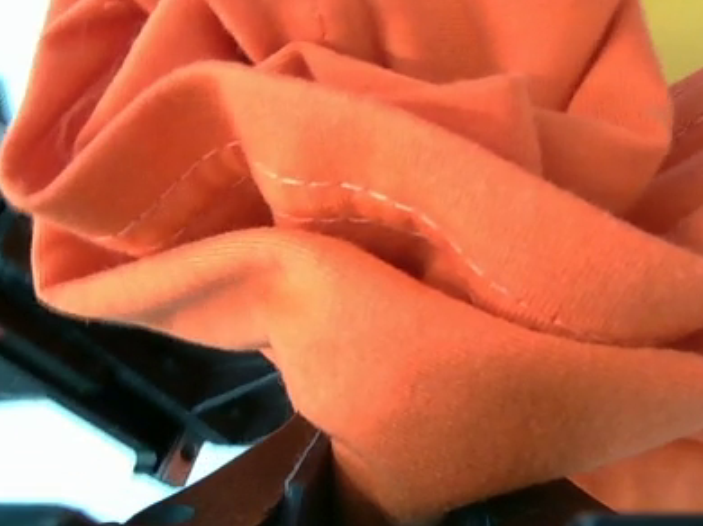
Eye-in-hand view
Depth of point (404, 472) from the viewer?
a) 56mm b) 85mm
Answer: b)
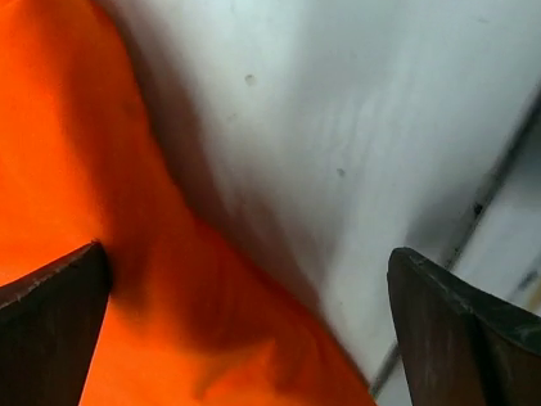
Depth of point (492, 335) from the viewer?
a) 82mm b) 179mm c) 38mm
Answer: a)
